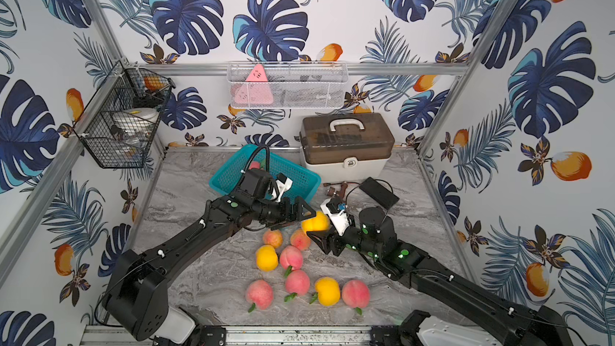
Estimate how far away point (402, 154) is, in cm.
122.9
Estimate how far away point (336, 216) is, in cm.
66.3
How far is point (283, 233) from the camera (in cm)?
97.0
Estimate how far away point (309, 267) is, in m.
0.902
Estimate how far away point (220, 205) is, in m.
0.598
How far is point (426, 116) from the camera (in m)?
1.140
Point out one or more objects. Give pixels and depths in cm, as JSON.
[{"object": "black phone", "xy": [387, 199], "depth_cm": 106.0}, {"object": "pink peach", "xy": [297, 282], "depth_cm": 80.6}, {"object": "pink triangle card", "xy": [252, 96], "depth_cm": 90.4}, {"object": "yellow peach front", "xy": [328, 290], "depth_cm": 80.2}, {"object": "pink peach", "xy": [356, 294], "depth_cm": 78.0}, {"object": "yellow peach", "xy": [267, 259], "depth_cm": 85.8}]
